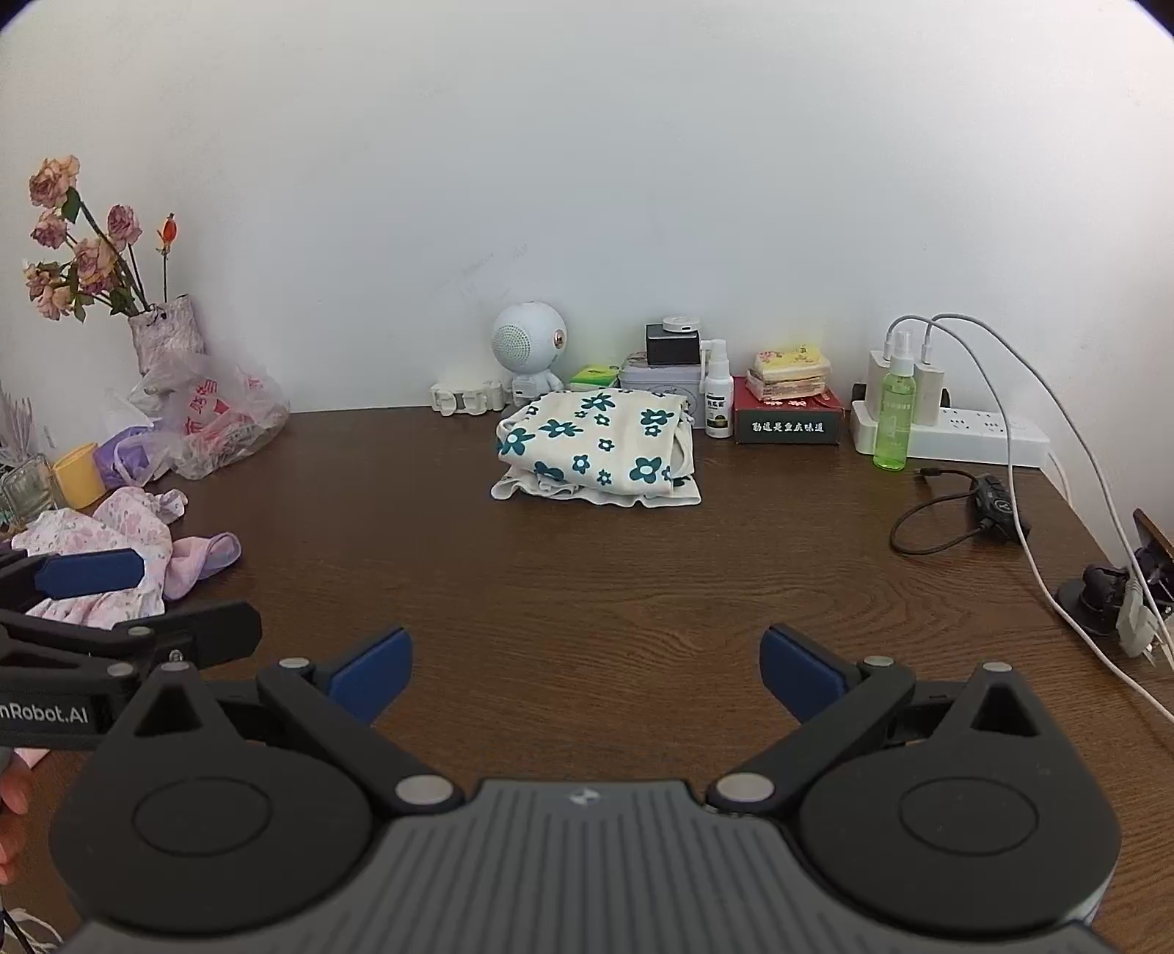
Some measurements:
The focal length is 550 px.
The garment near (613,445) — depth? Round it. about 45 cm
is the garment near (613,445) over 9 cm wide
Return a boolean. true
